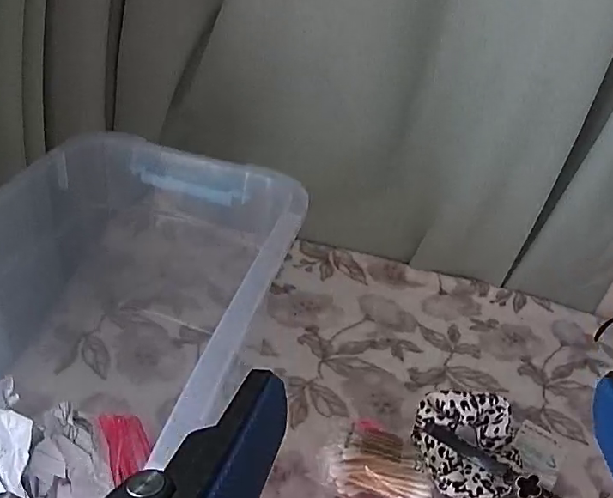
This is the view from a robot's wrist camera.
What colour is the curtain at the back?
The curtain is a greyish green.

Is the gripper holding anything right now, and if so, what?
No, the gripper's jaws are open and it isn't holding anything.

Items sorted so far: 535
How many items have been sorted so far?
So far, 535 items have been sorted.

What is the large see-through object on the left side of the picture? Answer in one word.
Bin

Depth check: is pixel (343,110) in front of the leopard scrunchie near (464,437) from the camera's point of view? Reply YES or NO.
NO

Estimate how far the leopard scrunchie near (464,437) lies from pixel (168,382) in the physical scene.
Taking depth into account, pixel (168,382) and the leopard scrunchie near (464,437) are 24.9 cm apart.

